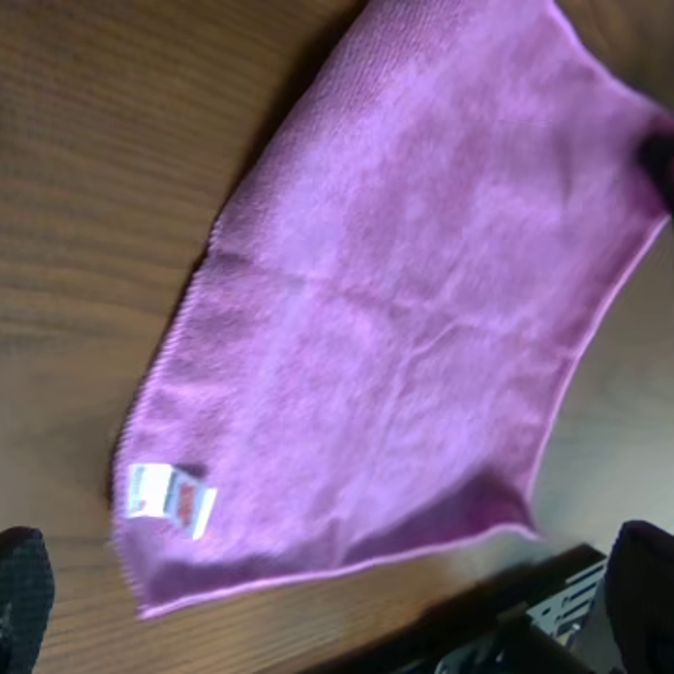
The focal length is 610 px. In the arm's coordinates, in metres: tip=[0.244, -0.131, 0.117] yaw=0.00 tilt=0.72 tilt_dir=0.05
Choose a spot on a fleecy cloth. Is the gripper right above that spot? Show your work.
Fleecy cloth: at (439, 223)
Where the gripper would land: (36, 316)
Offset right in the picture ≈ 0.184 m
Offset up in the picture ≈ 0.001 m
Picture right, in the arm's axes = (cos(yaw), sin(yaw)) = (cos(0.00), sin(0.00)) = (1.000, 0.000)
Picture up, in the arm's axes = (-sin(yaw), cos(yaw)) = (0.000, 1.000)
Move = offset right × picture right + offset up × picture up = 0.184 × (1.000, 0.000) + 0.001 × (0.000, 1.000) = (0.184, 0.001) m
New position = tip + move = (0.244, -0.131) + (0.184, 0.001) = (0.428, -0.130) m
Length of the move = √(0.184² + 0.001²) = 0.184 m
Lined up (within 0.02 m)? 0.184 ≥ 0.02, so no
